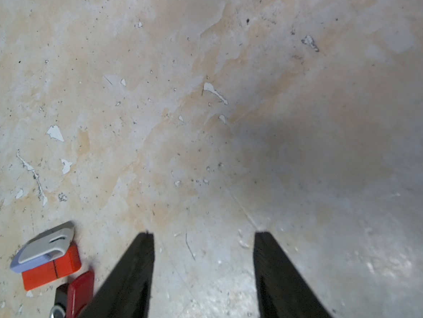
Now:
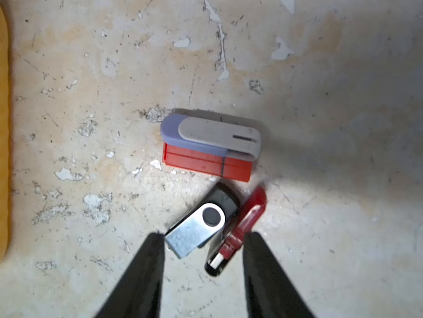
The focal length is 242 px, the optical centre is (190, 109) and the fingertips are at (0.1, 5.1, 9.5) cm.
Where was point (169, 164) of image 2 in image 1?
[30, 288]
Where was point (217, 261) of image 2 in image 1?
out of view
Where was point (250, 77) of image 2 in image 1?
[58, 193]
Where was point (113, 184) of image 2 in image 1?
out of view
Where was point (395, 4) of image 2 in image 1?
[104, 105]
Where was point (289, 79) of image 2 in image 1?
[76, 180]
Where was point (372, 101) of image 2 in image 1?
[119, 166]
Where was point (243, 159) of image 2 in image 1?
[64, 255]
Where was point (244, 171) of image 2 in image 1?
[67, 265]
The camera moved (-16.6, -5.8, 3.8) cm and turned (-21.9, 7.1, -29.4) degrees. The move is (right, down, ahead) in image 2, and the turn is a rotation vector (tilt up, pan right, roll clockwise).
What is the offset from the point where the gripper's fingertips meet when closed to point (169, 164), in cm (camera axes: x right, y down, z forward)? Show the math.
Same point in image 1: (30, 288)
Lens distortion: small
Corrected for the turn = (30, 288) rotated by (21.9, -7.1, 29.4) degrees = (-38, 87)
Disparity in x = -38 - 169 = -207 px
Pixels from centre = -38 - 190 = -228 px
Depth = (focal length · move right - pixels from centre · move ahead) / disparity = (242 · (-16.6) - (-228) · 3.8) / (-207) = (-4017.2 - (-866.4)) / (-207) = -3150.8 / (-207) = 15.2 cm
Right of the camera ≈ -1.3 cm
Down from the camera ≈ 3.2 cm
Offset = (right, down, depth) - fingertips = (-1.3, 3.2, 15.2) - (0.1, 5.1, 9.5) = (-1.4, -1.9, 5.7) cm
If I closed now, would that point be between the fingertips? no
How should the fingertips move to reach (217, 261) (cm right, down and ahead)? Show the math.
Same point in image 1: out of view, so can't triangulate
Depth ≈ 14.2 cm
Right of the camera ≈ 1.6 cm
Down from the camera ≈ 8.3 cm
Offset = (right, down, depth) - fingertips = (1.6, 8.3, 14.2) - (0.1, 5.1, 9.5) = (1.5, 3.2, 4.7) cm
If I closed now, would that point be between the fingertips? no
